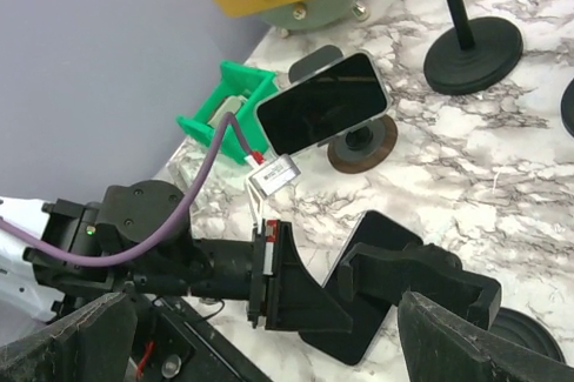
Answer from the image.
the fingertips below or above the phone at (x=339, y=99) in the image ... below
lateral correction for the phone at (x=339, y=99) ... 7 centimeters to the right
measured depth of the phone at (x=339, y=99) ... 51 centimeters
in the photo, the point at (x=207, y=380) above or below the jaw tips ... below
